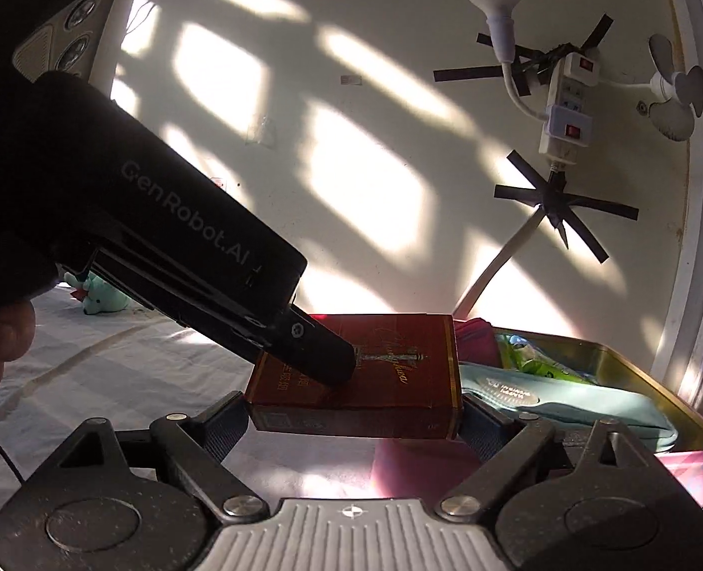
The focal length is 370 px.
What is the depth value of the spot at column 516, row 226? 47.4 centimeters
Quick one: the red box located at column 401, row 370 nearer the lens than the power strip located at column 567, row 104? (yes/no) Yes
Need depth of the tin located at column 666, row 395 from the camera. 27.1 centimeters
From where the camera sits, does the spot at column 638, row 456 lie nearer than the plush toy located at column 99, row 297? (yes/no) Yes
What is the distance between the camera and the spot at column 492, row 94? 44.5 centimeters
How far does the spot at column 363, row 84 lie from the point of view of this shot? 48.1 centimeters
